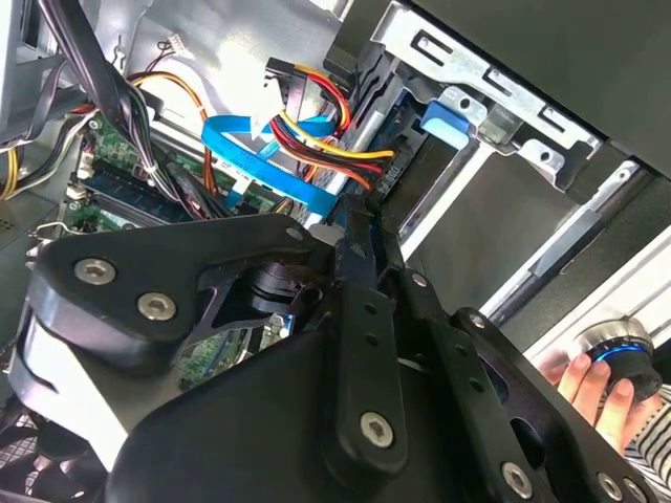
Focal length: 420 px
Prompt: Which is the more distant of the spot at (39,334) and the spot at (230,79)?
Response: The spot at (230,79).

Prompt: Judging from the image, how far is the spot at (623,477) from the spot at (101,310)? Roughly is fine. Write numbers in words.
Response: Ten centimetres.

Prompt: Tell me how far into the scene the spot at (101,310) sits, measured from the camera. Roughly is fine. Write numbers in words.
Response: Six centimetres.

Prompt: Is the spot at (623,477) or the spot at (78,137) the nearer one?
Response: The spot at (623,477).

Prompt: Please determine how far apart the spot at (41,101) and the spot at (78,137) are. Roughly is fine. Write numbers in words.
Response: Nine centimetres.

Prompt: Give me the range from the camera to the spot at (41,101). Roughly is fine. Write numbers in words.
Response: Twenty-one centimetres.

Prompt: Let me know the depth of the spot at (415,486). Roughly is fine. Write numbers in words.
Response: Six centimetres.

